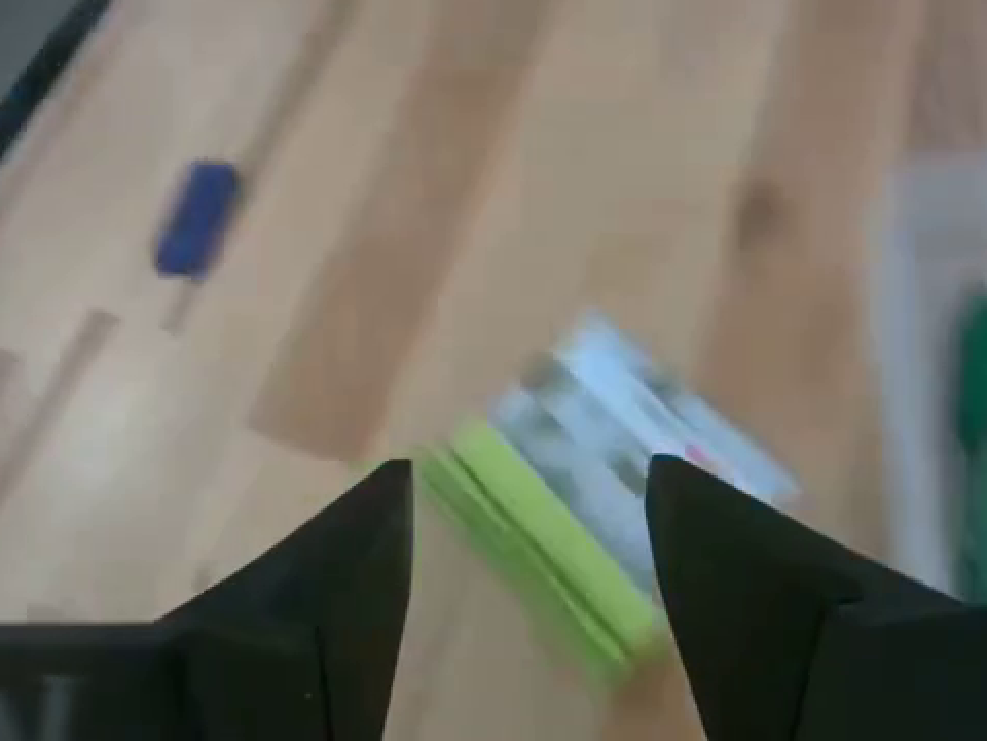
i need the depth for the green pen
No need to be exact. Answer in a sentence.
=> I'd estimate 0.17 metres.
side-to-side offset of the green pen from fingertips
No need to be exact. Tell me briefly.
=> Looks like 0.13 metres right.
